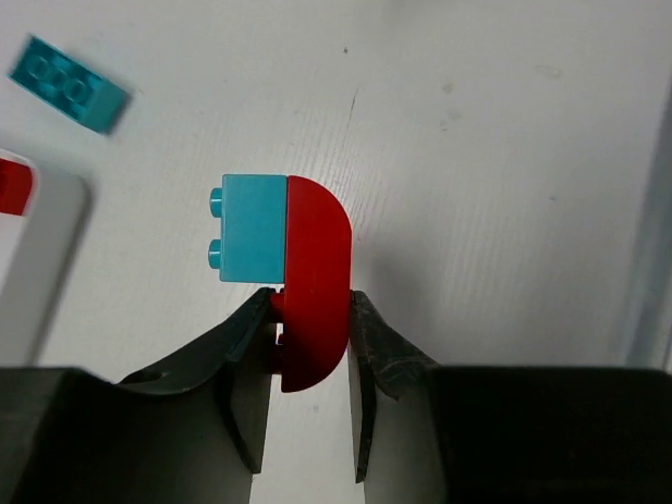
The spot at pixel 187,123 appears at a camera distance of 0.26 m.
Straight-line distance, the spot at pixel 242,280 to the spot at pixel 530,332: 0.16 m.
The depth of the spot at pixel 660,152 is 0.21 m.
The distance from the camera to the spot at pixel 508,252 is 0.22 m.
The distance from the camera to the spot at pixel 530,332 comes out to 0.22 m.
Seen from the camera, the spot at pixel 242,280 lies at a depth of 0.12 m.
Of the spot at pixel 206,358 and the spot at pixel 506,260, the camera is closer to the spot at pixel 206,358.
